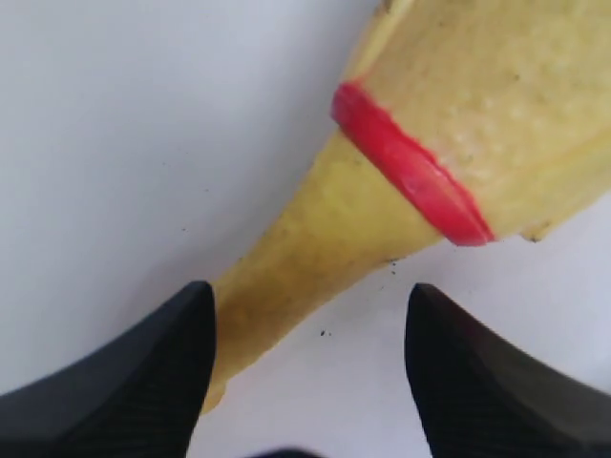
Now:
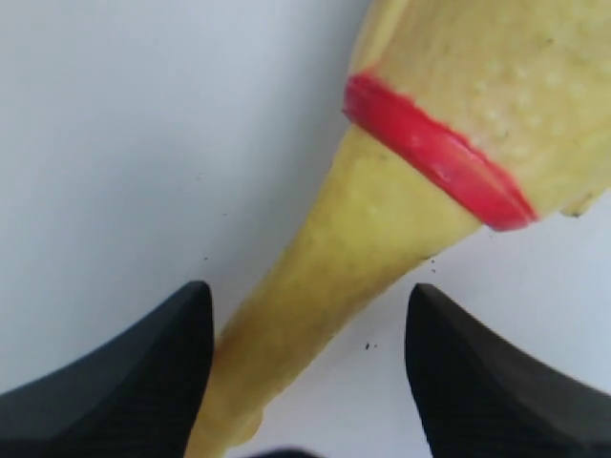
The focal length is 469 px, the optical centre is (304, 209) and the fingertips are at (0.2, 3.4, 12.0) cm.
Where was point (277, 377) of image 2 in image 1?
[236, 354]
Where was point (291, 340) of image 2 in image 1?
[254, 321]
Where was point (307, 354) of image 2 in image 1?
[271, 336]
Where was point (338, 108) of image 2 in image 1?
[326, 110]
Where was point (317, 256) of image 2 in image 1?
[289, 246]
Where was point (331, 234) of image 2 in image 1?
[304, 227]
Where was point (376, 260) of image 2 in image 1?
[343, 258]
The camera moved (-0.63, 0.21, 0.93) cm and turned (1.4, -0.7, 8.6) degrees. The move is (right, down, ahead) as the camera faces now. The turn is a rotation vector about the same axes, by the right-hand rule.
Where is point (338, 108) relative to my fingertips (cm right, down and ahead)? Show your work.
Match in image 1: (326, 110)
Lens distortion: small
Corrected for the turn = (326, 110) rotated by (-1.4, 0.7, -8.6) degrees = (317, 119)
Disparity in x = 317 − 338 = -21 px
Pixels from centre = 317 − 304 = 13 px
Depth = (focal length × move right − pixels from centre × move ahead) / disparity = (469 × (-0.63) − 13 × 0.93) / (-21) = (-295.47 − 12.09) / (-21) = -307.56 / (-21) = 14.6 cm
Right of the camera = (x − centre x) × depth / focal length = (338 − 304) × 14.6 / 469 = 1.1 cm
Down from the camera = (y − centre y) × depth / focal length = (108 − 209) × 14.6 / 469 = -3.1 cm
Offset = (right, down, depth) − fingertips = (1.1, -3.1, 14.6) − (0.2, 3.4, 12.0) = (0.9, -6.5, 2.6) cm
Is that point where the fingertips would close? no
